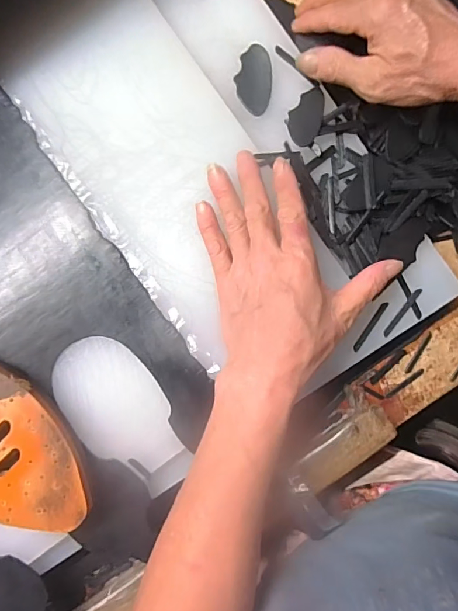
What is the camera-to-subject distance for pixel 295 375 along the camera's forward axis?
29.9 centimetres

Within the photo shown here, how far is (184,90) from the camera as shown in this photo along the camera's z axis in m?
0.354

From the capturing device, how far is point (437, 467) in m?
0.421

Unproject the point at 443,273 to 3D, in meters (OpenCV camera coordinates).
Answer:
(0.180, -0.027, 0.359)

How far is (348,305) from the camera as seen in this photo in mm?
318

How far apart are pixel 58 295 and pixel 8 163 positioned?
0.114 m

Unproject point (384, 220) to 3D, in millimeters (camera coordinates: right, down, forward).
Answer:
(127, -69, 348)

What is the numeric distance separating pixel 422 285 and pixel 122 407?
268 mm

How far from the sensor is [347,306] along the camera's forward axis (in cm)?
31.8

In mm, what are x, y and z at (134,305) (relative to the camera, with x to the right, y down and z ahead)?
(-77, 0, 347)

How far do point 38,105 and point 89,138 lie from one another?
5.0 centimetres

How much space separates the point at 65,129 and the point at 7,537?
33.8cm

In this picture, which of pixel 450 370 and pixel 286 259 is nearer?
pixel 286 259

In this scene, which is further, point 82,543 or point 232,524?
point 82,543

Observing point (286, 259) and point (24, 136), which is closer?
point (286, 259)

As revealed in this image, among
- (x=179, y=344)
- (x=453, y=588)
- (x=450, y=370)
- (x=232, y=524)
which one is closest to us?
(x=453, y=588)

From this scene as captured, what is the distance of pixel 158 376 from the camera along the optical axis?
13.62 inches

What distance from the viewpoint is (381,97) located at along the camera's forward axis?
324mm

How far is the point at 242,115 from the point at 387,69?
0.115 meters

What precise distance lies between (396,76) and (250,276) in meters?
0.181

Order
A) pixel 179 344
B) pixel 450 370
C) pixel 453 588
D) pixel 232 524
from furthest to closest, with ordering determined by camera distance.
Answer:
1. pixel 450 370
2. pixel 179 344
3. pixel 232 524
4. pixel 453 588

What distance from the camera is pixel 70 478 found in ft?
1.052

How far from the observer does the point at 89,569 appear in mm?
389
